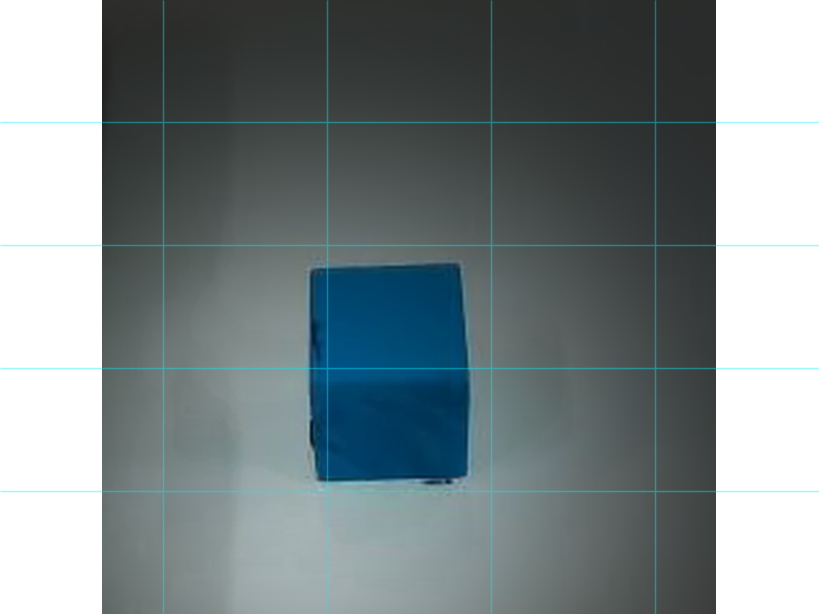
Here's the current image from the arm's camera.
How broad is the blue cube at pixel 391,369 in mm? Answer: In reality, the blue cube at pixel 391,369 is 48 millimetres wide.
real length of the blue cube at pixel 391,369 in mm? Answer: Tip to tip, the blue cube at pixel 391,369 measures about 67 millimetres.
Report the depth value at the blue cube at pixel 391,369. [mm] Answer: The range from the camera to the blue cube at pixel 391,369 is 453 millimetres.
